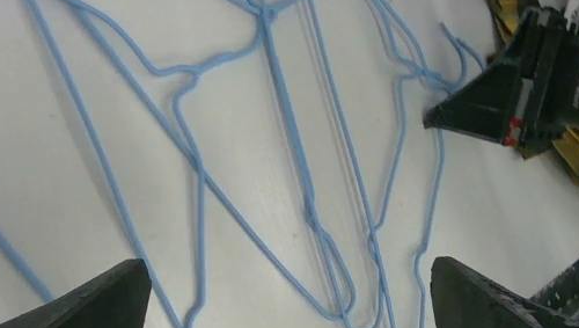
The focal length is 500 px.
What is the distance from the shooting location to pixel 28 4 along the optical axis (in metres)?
0.29

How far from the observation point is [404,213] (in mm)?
410

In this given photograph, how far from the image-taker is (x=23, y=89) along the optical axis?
276mm

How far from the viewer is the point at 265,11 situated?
1.223 feet

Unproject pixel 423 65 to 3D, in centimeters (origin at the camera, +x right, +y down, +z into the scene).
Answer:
(12.1, -8.8, 45.9)

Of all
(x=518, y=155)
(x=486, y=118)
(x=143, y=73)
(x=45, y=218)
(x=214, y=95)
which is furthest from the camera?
(x=518, y=155)

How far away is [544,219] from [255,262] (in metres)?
0.34

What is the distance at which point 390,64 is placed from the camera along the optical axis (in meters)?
0.44

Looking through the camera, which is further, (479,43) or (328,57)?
(479,43)

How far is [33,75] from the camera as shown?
0.922 feet

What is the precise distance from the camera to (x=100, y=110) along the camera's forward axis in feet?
0.97

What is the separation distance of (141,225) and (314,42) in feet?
0.64

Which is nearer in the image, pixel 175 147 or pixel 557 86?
pixel 175 147

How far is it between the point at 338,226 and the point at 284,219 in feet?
0.16

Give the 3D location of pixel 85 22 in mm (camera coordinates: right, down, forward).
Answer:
(-120, -82, 302)

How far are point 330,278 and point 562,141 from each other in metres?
0.31

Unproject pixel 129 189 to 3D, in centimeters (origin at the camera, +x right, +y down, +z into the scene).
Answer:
(-9.4, 1.5, 29.5)

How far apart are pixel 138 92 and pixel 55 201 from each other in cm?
8.2

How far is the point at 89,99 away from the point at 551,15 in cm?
30.2

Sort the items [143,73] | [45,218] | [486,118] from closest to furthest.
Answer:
[45,218] → [143,73] → [486,118]

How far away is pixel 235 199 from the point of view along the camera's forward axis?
330 millimetres

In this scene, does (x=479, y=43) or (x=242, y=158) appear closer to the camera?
(x=242, y=158)

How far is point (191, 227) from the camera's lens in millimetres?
310
